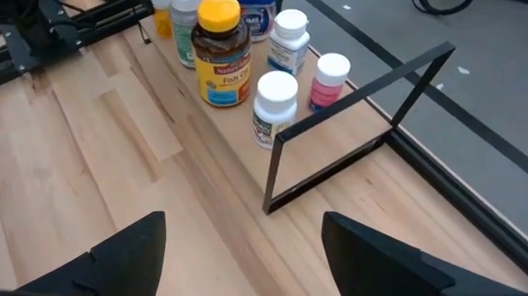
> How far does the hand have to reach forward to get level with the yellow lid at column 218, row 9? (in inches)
Around 11.5 inches to go.
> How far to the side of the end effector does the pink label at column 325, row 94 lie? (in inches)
My estimate is 4.8 inches right.
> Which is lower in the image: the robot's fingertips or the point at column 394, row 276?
The point at column 394, row 276 is lower in the image.
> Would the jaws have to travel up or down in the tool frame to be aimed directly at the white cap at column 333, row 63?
Move up.
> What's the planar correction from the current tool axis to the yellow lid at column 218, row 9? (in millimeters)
Shift 10 millimeters left and 99 millimeters up.
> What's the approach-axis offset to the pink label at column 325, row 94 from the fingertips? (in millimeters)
The pink label at column 325, row 94: 308 millimeters.
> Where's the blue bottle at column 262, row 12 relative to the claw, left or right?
Right, I think.
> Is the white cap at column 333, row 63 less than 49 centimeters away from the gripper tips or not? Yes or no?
Yes.
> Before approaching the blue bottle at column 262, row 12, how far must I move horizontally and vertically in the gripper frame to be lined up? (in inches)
Go 2.1 inches right and 4.3 inches up.
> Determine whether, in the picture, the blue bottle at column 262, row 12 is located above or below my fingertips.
The blue bottle at column 262, row 12 appears above the fingertips in the picture.
